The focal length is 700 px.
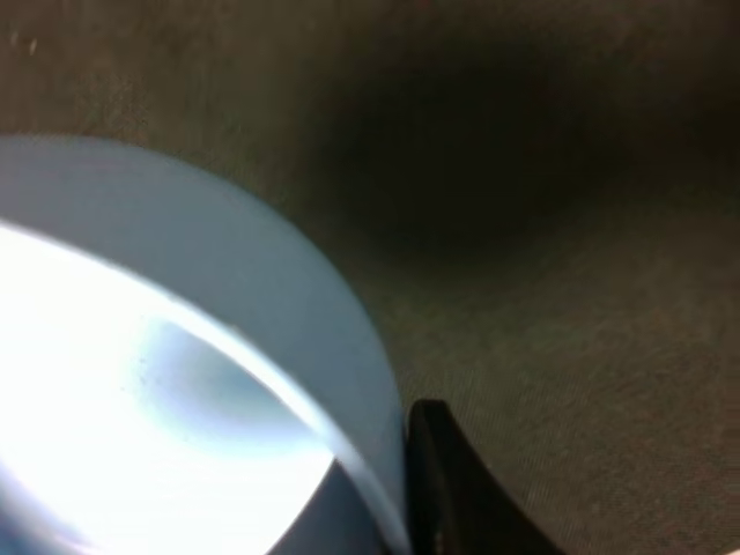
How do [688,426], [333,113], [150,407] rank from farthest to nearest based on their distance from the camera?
[688,426], [333,113], [150,407]

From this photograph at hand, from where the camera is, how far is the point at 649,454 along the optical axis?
0.313m

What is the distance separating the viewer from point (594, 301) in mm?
287

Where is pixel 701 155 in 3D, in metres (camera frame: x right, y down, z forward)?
(0.123, -0.044, 0.264)

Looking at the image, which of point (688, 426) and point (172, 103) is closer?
point (172, 103)

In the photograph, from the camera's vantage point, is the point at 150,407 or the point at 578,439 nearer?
the point at 150,407

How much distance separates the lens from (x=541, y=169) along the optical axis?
0.268 metres

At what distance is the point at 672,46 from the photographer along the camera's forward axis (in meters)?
0.250

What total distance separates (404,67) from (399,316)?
0.327ft

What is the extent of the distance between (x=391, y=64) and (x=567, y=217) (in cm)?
9.0

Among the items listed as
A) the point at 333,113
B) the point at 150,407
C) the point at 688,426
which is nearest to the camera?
the point at 150,407

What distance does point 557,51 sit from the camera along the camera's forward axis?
25.2cm

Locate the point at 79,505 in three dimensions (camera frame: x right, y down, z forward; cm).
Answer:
(-6.2, 5.0, 15.3)

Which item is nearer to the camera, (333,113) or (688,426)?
(333,113)

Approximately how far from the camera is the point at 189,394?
14.3cm

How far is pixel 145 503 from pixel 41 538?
0.082ft

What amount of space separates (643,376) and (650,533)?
8.4cm

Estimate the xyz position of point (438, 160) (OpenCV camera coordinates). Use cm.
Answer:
(2.6, -4.4, 26.8)

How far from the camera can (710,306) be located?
0.938ft

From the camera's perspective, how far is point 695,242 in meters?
0.276

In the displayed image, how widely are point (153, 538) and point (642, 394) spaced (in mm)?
220

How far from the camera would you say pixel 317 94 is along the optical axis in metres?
0.260

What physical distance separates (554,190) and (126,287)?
219 millimetres
